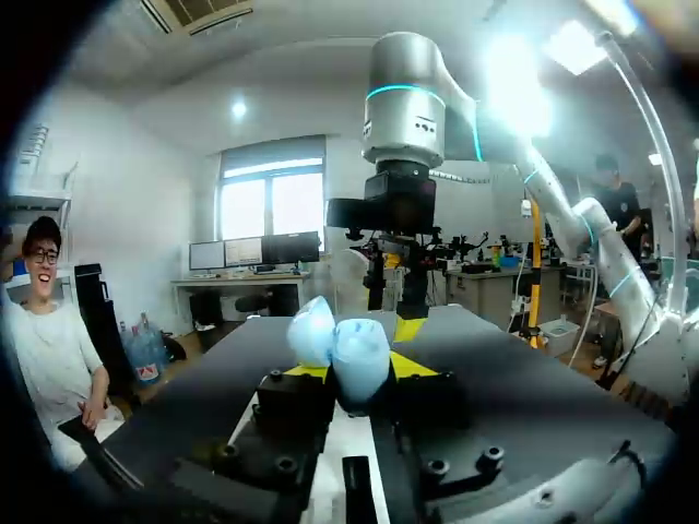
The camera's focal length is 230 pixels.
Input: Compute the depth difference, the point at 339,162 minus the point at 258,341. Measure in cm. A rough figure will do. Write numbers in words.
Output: two hundred twenty-six centimetres
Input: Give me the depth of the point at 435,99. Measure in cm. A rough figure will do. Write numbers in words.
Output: nineteen centimetres
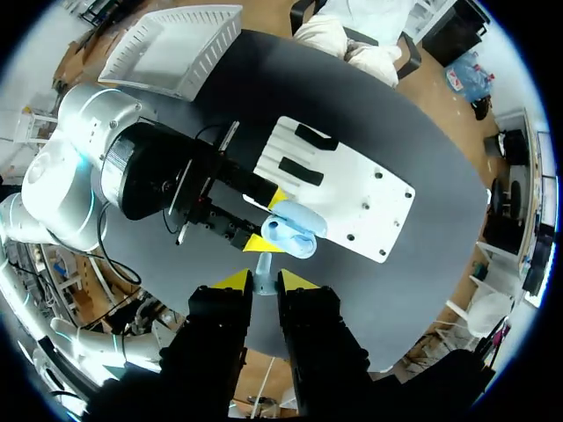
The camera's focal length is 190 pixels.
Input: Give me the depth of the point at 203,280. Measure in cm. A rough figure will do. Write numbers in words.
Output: thirty-four centimetres
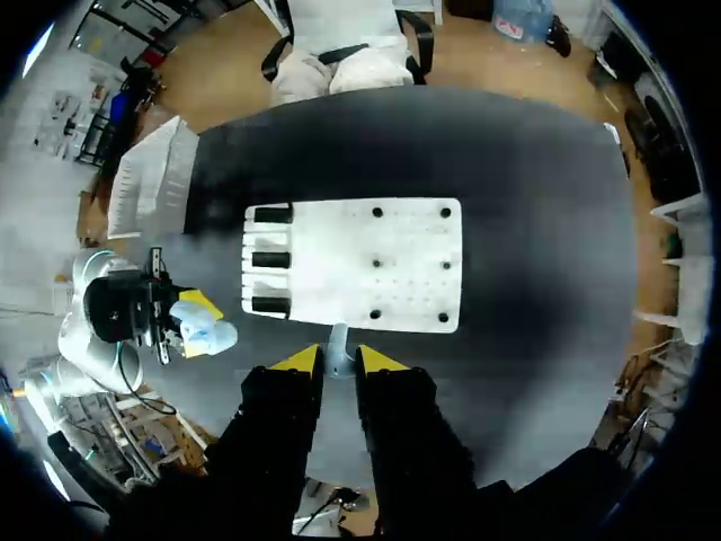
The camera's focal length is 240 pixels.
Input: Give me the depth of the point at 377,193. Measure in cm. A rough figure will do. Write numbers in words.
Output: twenty-nine centimetres
